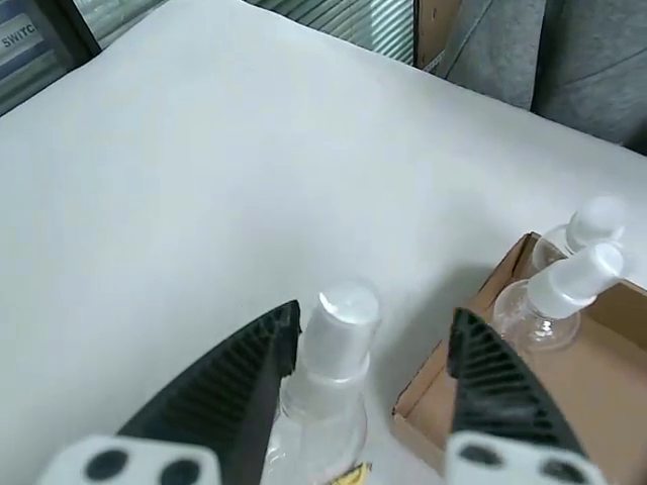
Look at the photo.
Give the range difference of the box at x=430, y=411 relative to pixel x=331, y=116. Just about -149 millimeters.
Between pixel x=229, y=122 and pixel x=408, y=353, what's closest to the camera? Closer: pixel x=408, y=353
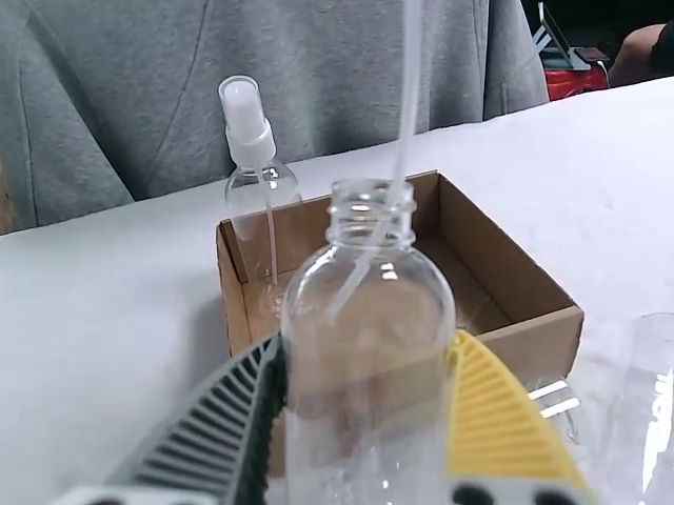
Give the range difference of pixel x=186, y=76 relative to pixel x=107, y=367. Just about 122 millimeters.
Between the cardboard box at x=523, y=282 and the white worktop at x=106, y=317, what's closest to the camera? Closer: the cardboard box
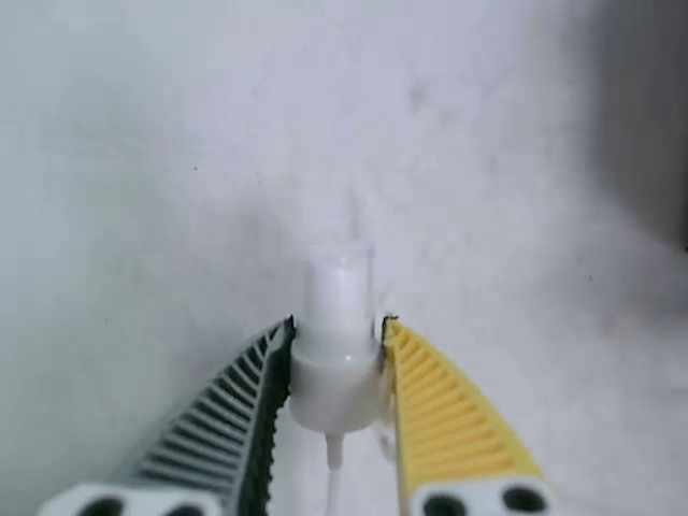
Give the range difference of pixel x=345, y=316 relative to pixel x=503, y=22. Just about -64 millimeters.
